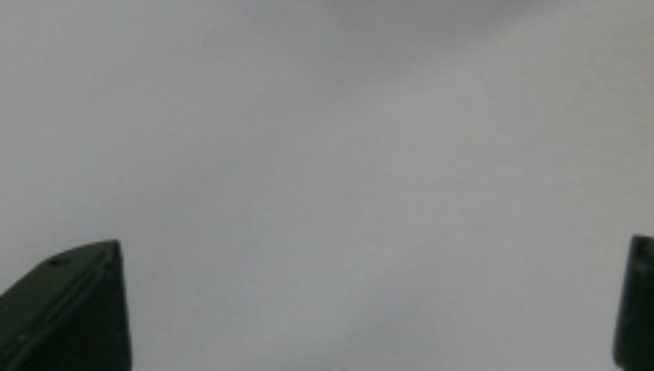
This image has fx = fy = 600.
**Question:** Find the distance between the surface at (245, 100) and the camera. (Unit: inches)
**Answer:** Estimated at 8.4 in.

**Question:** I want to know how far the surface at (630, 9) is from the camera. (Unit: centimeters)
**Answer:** Roughly 28.6 cm from the viewpoint.

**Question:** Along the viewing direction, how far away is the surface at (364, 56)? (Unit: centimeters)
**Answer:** Depth: 24.0 cm.

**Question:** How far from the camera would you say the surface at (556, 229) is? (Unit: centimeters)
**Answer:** Maybe 18.8 cm.

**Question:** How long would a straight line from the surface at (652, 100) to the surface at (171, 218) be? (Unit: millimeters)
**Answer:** Roughly 190 mm in a straight line.

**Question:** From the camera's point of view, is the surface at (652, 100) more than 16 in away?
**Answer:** no

